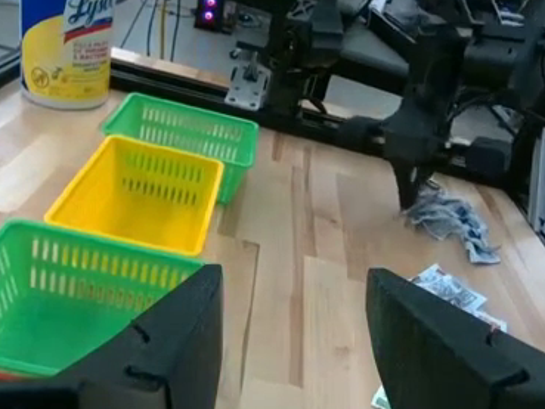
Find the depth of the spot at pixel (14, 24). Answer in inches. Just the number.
130.4
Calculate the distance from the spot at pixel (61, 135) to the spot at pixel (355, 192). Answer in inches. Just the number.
14.1
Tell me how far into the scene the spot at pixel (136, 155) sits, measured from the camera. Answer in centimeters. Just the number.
45.6
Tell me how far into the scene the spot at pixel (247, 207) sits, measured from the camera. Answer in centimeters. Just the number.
51.4
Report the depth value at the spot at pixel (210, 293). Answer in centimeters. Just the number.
8.9
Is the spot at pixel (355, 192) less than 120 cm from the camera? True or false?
True.
